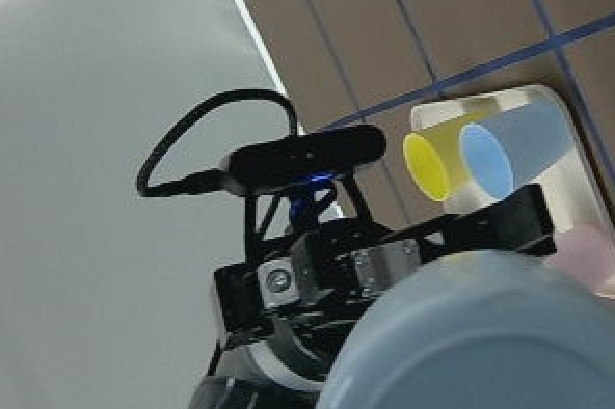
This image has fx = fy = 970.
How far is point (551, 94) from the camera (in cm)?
88.9
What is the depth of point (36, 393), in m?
2.327
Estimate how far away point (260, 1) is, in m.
1.422
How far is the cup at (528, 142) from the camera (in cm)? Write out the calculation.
True size ≈ 10.5 cm
Opposite edges: (467, 169), (569, 125)
Apparent size = √((569 - 467)² + (169 - 125)²) = 111 px
Distance from the camera = focal length × true size / apparent size = 970 × 10.5 / 111 = 91.8 cm
